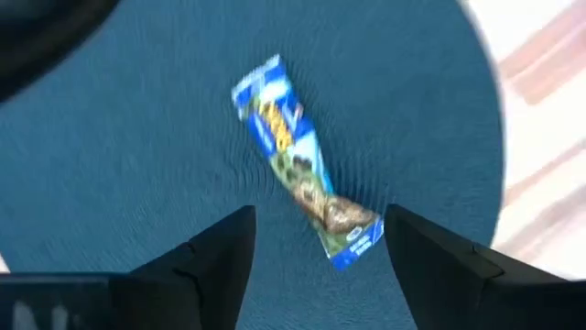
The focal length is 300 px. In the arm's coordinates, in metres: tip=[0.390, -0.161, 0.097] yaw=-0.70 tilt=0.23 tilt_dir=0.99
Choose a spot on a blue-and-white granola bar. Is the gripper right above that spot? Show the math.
Blue-and-white granola bar: at (306, 179)
Spot straight below the gripper: (315, 181)
Offset right in the image ~ -0.006 m
Offset up in the image ~ 0.002 m
Image right, in the arm's axes = (cos(yaw), sin(yaw)) = (cos(-0.70), sin(-0.70)) = (0.765, -0.644)
Image up, in the arm's axes = (-sin(yaw), cos(yaw)) = (0.644, 0.765)
Move = offset right * image right + offset up * image up = -0.006 * (0.765, -0.644) + 0.002 * (0.644, 0.765) = (-0.003, 0.005) m
Target = tip + move = (0.390, -0.161) + (-0.003, 0.005) = (0.387, -0.156) m
Distance to move = sqrt((-0.003)**2 + 0.005**2) = 0.006 m
Lined up (within 0.02 m)? 0.006 < 0.02, so yes
